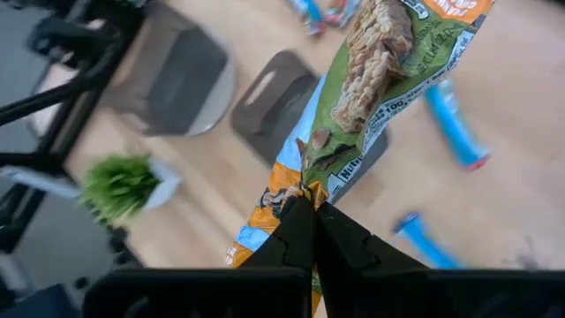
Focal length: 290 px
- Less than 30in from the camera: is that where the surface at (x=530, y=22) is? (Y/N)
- Y.
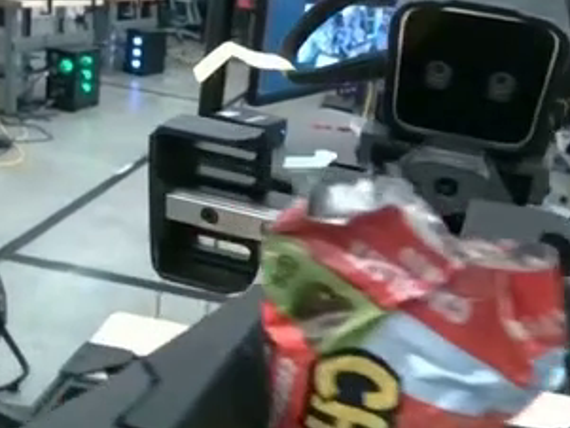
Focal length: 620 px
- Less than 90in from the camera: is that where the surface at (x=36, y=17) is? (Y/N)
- N.
